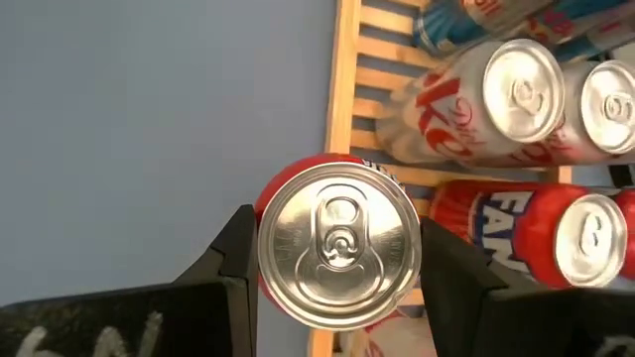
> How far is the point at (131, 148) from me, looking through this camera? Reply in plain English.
The camera is 0.254 metres from the point at (131, 148).
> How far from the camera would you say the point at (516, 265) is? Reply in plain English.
It's about 0.208 metres away.
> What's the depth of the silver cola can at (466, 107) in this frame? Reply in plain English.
About 0.175 metres.
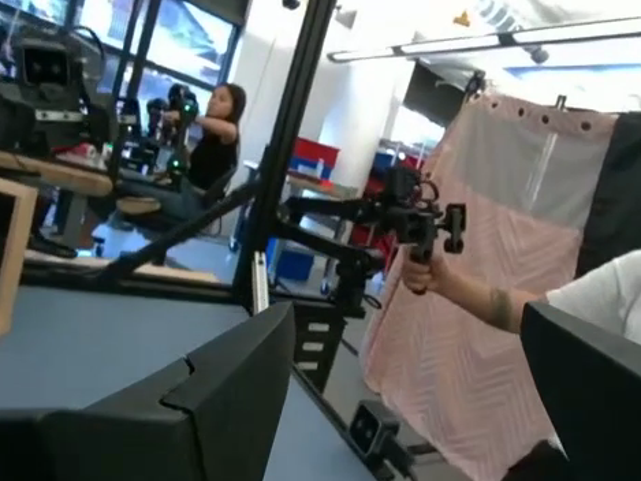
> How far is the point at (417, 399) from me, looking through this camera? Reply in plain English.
The camera is 2.523 metres from the point at (417, 399).
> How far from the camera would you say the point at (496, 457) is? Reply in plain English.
It's about 2.050 metres away.
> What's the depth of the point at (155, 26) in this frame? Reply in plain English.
About 3.823 metres.
